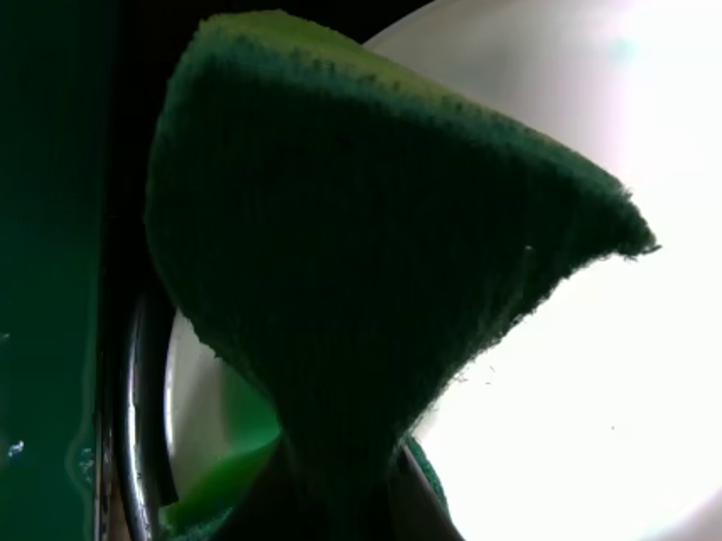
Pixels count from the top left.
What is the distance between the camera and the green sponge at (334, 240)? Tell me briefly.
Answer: Approximately 72 mm.
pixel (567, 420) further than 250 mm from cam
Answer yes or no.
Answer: no
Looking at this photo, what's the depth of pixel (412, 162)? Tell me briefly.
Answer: Estimated at 72 mm.
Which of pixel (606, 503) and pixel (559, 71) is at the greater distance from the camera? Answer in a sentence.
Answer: Pixel (606, 503), it's more distant.
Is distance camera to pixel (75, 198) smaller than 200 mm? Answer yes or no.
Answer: yes
